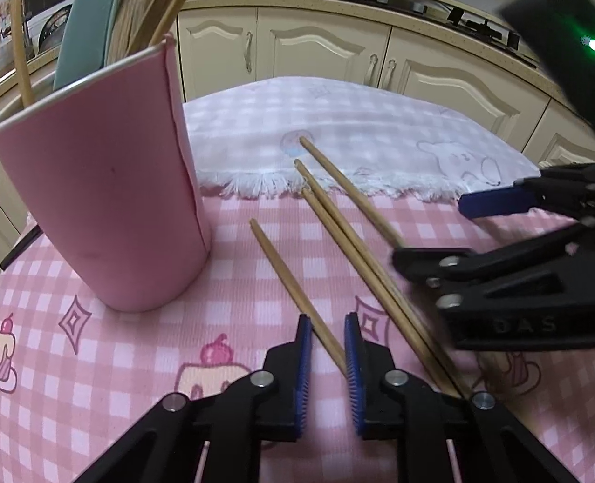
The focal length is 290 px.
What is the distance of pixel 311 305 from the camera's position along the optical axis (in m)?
0.134

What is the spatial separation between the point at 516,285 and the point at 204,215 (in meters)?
0.140

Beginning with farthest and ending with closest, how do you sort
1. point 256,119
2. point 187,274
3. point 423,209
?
point 256,119 > point 423,209 > point 187,274

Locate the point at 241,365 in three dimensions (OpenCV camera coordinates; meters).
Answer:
(-0.025, 0.053, 0.115)

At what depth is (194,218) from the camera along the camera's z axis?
0.418 ft

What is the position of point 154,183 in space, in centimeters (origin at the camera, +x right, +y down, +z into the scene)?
(-5.1, -2.1, 9.2)

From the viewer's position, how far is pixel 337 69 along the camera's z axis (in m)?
0.671

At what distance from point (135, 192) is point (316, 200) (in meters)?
0.111

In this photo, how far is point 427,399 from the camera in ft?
0.206

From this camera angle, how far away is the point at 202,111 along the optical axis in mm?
248

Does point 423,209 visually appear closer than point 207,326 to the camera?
No

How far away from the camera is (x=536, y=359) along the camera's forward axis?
11.2 centimetres

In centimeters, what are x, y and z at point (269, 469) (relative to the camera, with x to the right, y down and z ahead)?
(-1.4, 9.0, 8.7)

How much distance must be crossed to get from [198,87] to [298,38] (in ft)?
1.716

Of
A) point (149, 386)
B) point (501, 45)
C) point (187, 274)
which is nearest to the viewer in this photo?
point (149, 386)

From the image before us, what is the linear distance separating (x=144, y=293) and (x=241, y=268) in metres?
0.052

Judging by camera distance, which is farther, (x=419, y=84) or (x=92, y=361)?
(x=419, y=84)

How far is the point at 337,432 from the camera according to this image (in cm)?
9.8

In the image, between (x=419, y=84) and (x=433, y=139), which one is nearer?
(x=433, y=139)

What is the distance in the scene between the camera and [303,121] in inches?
9.28

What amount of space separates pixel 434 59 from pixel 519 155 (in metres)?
0.418

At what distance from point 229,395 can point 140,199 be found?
0.071 m

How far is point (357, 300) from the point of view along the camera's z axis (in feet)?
0.449
